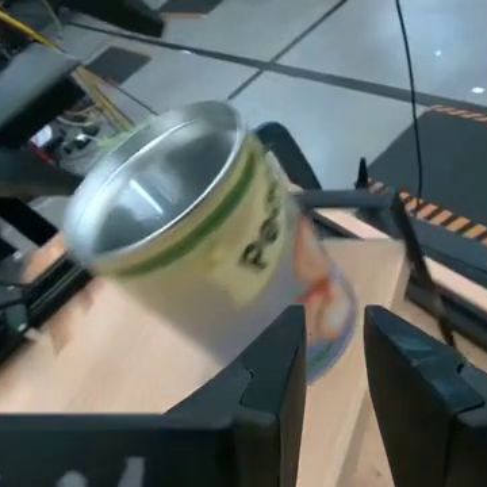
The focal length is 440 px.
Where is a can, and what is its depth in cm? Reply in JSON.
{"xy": [188, 227], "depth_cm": 11.7}
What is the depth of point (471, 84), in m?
1.818
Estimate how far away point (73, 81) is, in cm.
82.9
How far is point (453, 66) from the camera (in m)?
1.943
